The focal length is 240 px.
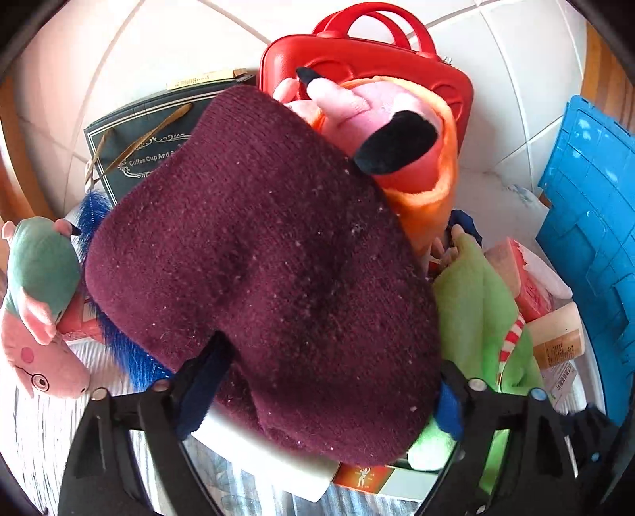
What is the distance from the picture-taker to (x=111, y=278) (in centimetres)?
8.8

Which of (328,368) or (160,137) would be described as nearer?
(328,368)

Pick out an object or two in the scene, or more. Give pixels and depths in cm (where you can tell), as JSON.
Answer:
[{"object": "maroon knit hat", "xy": [262, 254]}, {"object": "red case", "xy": [369, 72], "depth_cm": 19.8}, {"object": "blue brush", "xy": [119, 349]}, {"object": "orange-and-pink plush", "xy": [397, 131], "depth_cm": 6.3}, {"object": "blue crate", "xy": [587, 222]}, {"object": "dark gift box", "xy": [135, 155], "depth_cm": 25.5}]

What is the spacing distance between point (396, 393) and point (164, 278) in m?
0.099

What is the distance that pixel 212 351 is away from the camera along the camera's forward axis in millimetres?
86

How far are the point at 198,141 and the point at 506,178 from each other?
771 mm

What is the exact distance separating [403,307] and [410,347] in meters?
0.014

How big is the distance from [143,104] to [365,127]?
0.317 m

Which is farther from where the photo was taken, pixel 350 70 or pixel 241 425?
pixel 350 70

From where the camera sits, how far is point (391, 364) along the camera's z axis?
73 millimetres

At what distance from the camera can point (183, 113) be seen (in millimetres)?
227

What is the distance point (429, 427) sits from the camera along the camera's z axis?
76 millimetres

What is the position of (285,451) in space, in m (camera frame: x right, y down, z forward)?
(-0.019, 0.112, 0.118)

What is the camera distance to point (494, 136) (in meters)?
0.424

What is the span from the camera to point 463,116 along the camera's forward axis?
245mm

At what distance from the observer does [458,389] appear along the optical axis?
0.221 ft

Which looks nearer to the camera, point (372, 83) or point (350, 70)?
point (372, 83)

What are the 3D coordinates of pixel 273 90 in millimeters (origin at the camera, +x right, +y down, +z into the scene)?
(-47, -193, 210)
